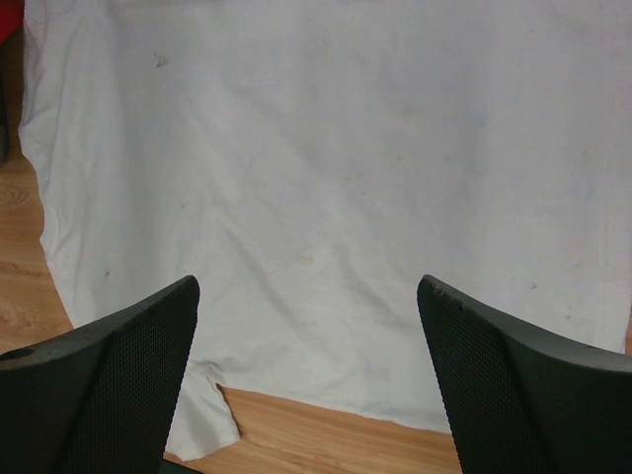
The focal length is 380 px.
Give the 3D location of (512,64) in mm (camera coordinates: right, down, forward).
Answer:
(153, -131, 289)

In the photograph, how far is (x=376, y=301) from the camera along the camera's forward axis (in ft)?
1.20

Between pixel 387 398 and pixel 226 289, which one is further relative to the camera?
pixel 226 289

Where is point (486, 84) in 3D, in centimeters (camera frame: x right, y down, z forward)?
(13.8, -11.9, 29.8)

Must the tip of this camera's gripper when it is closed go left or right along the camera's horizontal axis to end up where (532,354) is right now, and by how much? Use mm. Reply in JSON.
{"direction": "right", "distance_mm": 45}

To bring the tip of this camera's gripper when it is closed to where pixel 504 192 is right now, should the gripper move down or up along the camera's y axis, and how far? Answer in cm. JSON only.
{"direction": "up", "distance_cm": 5.5}

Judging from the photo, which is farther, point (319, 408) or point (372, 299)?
point (319, 408)

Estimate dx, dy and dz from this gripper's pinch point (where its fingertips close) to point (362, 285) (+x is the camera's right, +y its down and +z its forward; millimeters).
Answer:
(50, 28, 219)

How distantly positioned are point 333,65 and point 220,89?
0.406 ft

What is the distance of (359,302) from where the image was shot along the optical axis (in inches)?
14.67

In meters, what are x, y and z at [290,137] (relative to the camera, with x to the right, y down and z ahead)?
(-0.020, -0.095, 0.371)

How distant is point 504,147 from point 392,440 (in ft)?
0.98

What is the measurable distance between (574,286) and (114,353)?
0.33 meters

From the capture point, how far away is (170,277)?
1.527 feet

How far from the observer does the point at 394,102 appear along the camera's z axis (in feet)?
1.08

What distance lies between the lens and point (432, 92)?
315mm

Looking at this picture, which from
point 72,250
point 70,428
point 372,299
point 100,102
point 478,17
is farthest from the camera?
point 72,250

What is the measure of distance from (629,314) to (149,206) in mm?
479

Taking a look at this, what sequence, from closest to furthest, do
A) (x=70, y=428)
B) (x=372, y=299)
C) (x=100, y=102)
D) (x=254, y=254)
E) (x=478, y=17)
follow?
(x=70, y=428)
(x=478, y=17)
(x=372, y=299)
(x=254, y=254)
(x=100, y=102)

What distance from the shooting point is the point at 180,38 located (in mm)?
402

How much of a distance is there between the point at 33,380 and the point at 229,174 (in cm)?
35.9

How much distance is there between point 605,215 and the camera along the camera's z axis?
282 millimetres

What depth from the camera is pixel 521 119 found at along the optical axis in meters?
0.29

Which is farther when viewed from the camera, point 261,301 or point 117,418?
point 261,301

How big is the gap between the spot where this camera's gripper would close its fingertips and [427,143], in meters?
0.22

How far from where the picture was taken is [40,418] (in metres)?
0.06

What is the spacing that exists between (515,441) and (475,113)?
0.917 ft
